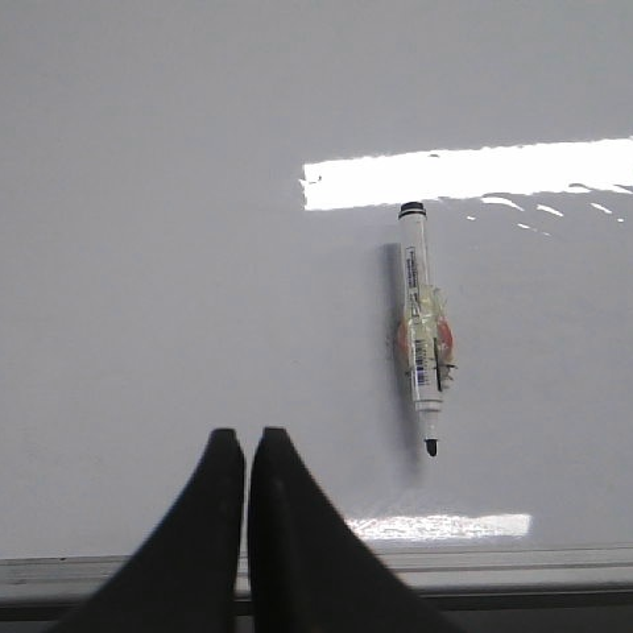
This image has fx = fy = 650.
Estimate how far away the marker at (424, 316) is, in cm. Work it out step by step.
Actual size ≈ 14.2 cm
Edges: (419, 203), (430, 453)
Apparent size = √((430 - 419)² + (453 - 203)²) = 250 px
Distance = focal length · actual size / apparent size = 650 · 14.2 / 250 = 36.9 cm
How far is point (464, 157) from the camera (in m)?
0.40
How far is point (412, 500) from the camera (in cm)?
32.8
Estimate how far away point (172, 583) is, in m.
0.07
